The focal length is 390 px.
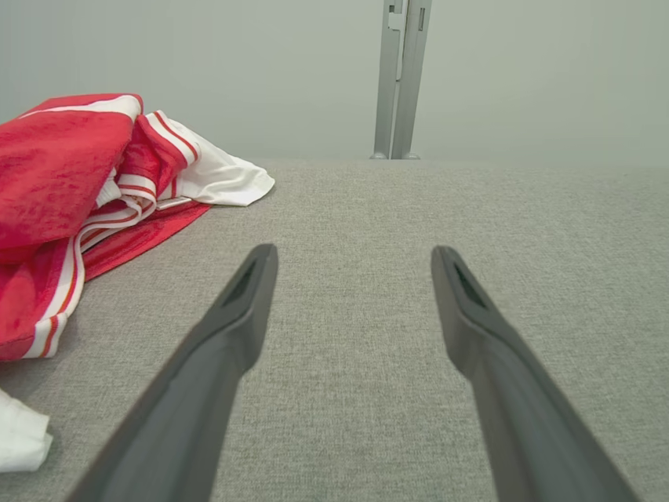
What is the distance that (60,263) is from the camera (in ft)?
0.823

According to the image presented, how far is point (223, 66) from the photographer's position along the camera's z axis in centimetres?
66.1

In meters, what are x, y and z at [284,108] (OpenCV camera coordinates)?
(-0.094, -0.269, 0.713)

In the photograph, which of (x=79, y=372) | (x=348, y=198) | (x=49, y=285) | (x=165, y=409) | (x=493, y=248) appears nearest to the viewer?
(x=165, y=409)

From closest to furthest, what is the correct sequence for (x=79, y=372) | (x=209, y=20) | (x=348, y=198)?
(x=79, y=372) < (x=348, y=198) < (x=209, y=20)

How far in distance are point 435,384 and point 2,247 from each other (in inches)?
10.44

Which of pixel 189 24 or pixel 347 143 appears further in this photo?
pixel 347 143

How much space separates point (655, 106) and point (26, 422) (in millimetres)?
1062

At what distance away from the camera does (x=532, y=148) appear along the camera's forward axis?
2.602 ft

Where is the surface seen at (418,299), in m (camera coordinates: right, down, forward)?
(0.055, 0.031, 0.248)

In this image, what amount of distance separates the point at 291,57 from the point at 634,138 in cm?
74.6

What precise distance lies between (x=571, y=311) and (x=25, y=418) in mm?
299

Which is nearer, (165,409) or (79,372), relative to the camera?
(165,409)

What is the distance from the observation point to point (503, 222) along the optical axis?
1.049 feet

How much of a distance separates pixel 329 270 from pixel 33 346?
0.172m

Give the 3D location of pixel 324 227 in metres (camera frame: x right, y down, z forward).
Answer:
(-0.008, -0.019, 0.311)

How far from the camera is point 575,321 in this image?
0.770ft

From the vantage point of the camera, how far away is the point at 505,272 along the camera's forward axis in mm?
268

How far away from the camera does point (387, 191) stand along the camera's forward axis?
0.365m

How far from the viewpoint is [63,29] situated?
608mm

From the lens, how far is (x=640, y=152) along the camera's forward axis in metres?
0.816

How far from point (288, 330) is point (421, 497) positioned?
0.357 ft

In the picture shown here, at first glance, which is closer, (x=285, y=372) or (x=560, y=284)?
(x=285, y=372)
